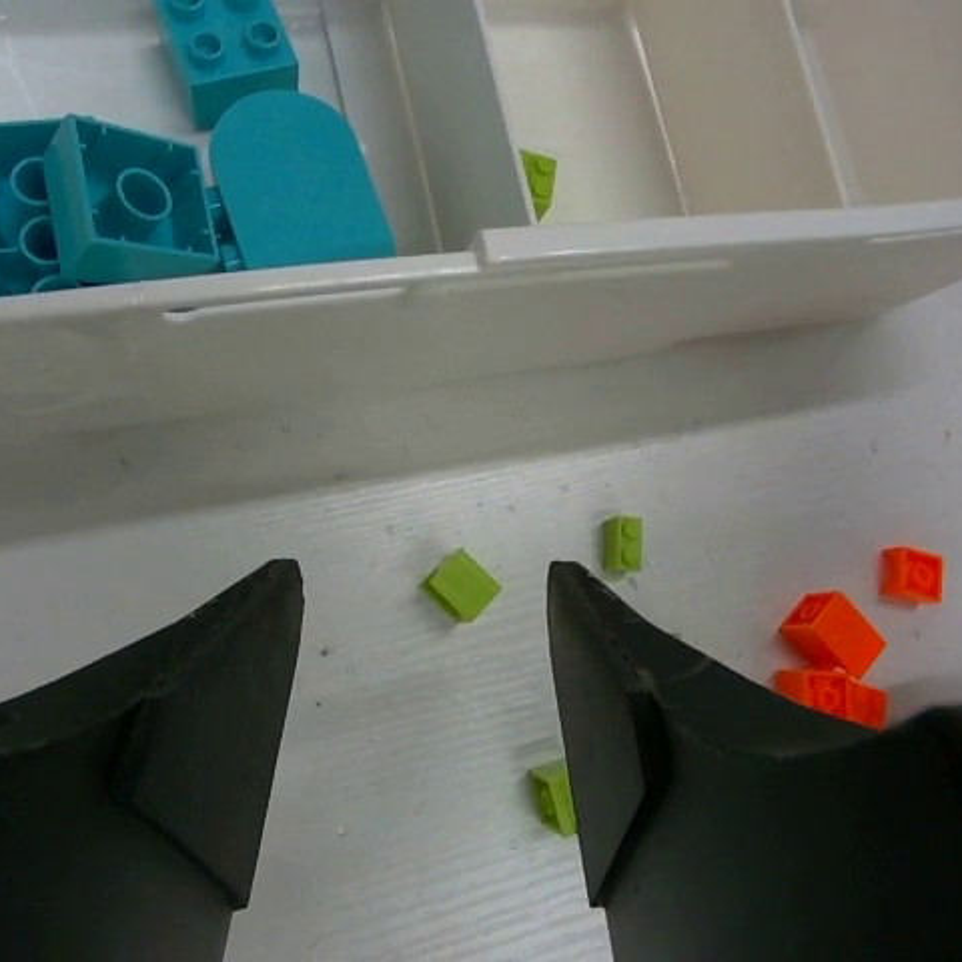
Would the left-right distance between the green lego at (463, 590) and the orange brick at (824, 630) start shrinking if the green lego at (463, 590) rolled toward the right of the picture?
Answer:
yes
If a crop box centered on the green lego at (463, 590) were slid until it was centered on the green brick at (624, 532), would it slide left or right?
Answer:
right
If a bug swapped left and right in a detector, which object would it wrongly call the left one, the orange brick at (824, 630) or the green brick at (624, 532)?
Answer:
the orange brick
